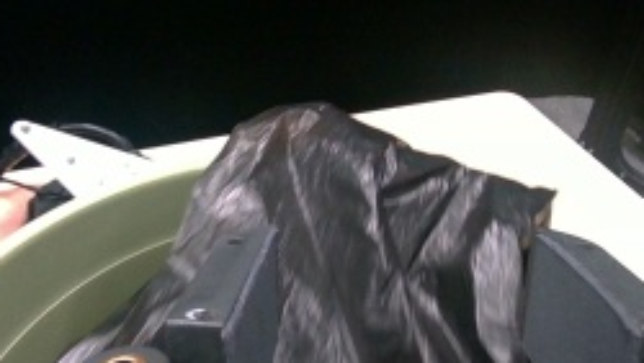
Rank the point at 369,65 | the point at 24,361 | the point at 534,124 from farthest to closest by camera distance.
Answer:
1. the point at 369,65
2. the point at 534,124
3. the point at 24,361

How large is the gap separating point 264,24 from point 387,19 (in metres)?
0.28

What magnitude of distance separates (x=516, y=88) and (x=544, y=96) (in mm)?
105

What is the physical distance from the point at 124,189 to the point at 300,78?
1.13 metres

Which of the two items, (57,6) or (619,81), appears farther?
(619,81)

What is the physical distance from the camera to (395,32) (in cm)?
131.7

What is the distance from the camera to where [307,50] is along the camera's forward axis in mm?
1290

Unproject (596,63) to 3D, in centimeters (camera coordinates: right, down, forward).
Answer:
(75.3, -32.4, 152.7)

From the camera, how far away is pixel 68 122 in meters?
1.25

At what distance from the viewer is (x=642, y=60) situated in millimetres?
1433

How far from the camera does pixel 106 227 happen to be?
21.8cm

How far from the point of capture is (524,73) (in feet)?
4.86

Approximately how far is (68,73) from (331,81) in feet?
1.85

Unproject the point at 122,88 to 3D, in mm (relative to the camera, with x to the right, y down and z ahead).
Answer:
(-424, -196, 1233)

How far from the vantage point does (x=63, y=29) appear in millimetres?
1135

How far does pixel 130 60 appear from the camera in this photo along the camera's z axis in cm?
120.4

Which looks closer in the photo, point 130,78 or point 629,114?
point 130,78

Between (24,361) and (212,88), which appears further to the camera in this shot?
(212,88)

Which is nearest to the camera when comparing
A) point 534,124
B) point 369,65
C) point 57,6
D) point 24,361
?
point 24,361

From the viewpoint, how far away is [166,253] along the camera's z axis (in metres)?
0.24

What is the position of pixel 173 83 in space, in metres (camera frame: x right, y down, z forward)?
(-0.321, -0.211, 1.258)

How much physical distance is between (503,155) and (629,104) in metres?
1.14

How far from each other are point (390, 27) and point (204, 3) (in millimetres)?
415
